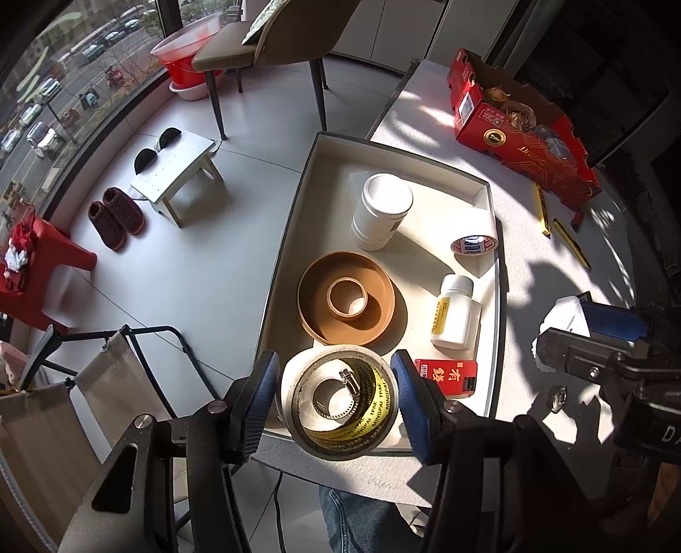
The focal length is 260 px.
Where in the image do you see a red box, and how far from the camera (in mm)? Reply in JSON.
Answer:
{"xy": [447, 374], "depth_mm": 215}

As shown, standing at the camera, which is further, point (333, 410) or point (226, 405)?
point (333, 410)

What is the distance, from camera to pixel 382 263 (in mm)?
243

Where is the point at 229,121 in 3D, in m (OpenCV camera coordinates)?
(-0.477, -0.771, 0.941)

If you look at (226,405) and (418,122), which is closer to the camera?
(226,405)

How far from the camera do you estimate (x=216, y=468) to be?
0.163ft

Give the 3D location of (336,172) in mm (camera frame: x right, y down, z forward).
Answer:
(3, -128, 264)

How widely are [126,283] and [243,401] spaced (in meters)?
0.959

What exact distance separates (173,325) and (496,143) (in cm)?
91.9

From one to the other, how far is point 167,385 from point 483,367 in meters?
0.840

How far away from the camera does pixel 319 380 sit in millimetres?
117

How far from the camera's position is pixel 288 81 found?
41.28 inches

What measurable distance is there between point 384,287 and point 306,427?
15.4 cm

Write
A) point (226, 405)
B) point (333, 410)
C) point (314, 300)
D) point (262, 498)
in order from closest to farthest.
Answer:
1. point (226, 405)
2. point (333, 410)
3. point (314, 300)
4. point (262, 498)

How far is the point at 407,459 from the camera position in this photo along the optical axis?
0.204 meters

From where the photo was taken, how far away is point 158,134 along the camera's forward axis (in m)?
0.900

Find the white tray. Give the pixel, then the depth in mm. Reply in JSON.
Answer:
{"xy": [403, 156], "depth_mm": 253}

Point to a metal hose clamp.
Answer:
(346,380)

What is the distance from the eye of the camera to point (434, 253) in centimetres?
25.3

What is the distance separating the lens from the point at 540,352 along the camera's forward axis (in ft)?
0.315
